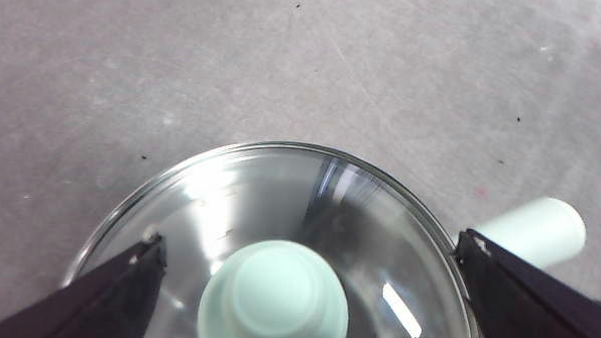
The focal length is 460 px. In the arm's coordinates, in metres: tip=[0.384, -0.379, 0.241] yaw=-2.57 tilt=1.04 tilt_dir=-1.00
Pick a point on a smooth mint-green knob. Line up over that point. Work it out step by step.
Smooth mint-green knob: pixel (272, 312)
Spot straight below the gripper: (316, 279)
Error right in the picture ~ -0.012 m
Error up in the picture ~ -0.010 m
Picture right, in the arm's axes = (cos(yaw), sin(yaw)) = (cos(-2.57), sin(-2.57)) = (-0.841, -0.541)
Picture up, in the arm's axes = (-sin(yaw), cos(yaw)) = (0.541, -0.841)
Move = error right * picture right + error up * picture up = -0.012 * (-0.841, -0.541) + (-0.010) * (0.541, -0.841) = (0.005, 0.015) m
Goal = tip + move = (0.384, -0.379) + (0.005, 0.015) = (0.389, -0.364) m
Length of the move = sqrt(0.005**2 + 0.015**2) = 0.016 m
Already lined up (within 0.02 m)? 0.016 < 0.02, so yes
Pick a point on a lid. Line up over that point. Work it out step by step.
Lid: pixel (237, 196)
Spot straight below the gripper: (316, 279)
Error right in the picture ~ -0.034 m
Error up in the picture ~ 0.050 m
Picture right, in the arm's axes = (cos(yaw), sin(yaw)) = (cos(-2.57), sin(-2.57)) = (-0.841, -0.541)
Picture up, in the arm's axes = (-sin(yaw), cos(yaw)) = (0.541, -0.841)
Move = error right * picture right + error up * picture up = -0.034 * (-0.841, -0.541) + 0.050 * (0.541, -0.841) = (0.056, -0.024) m
Goal = tip + move = (0.384, -0.379) + (0.056, -0.024) = (0.440, -0.403) m
Length of the move = sqrt(0.056**2 + (-0.024)**2) = 0.061 m
Already lined up (within 0.02 m)? 0.061 >= 0.02, so no
